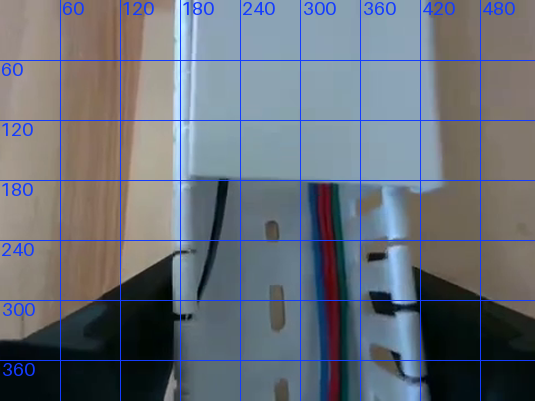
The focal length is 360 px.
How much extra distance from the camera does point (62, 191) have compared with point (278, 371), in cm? Roughly 2.5 cm farther from the camera.
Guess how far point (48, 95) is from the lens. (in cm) The camera is 14.6 cm from point (48, 95).
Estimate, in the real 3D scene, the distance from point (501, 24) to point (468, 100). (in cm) Roughly 4.4 cm.
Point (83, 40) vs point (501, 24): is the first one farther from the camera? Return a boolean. false
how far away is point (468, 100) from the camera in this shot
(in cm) About 16.7 cm.
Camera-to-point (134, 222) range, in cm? Maybe 14.0 cm.
